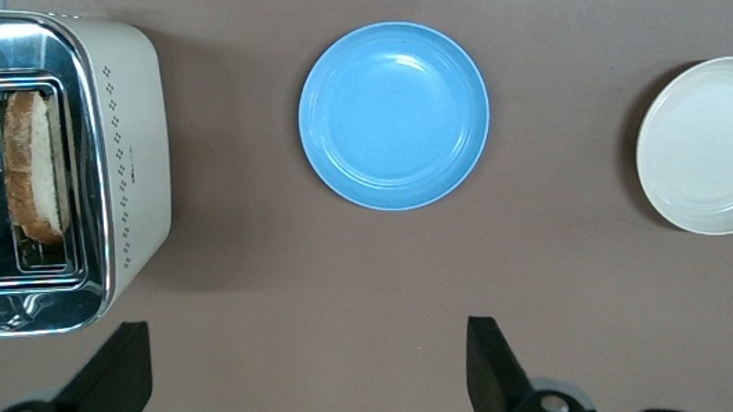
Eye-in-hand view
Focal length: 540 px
Which direction, left or right, would a camera pan that heads toward the toaster?
Left.
Suppose two copies of the toaster slid sideways at the same speed in opposite directions. Which way, left or right, is the one that exits the photo last going?
Right.
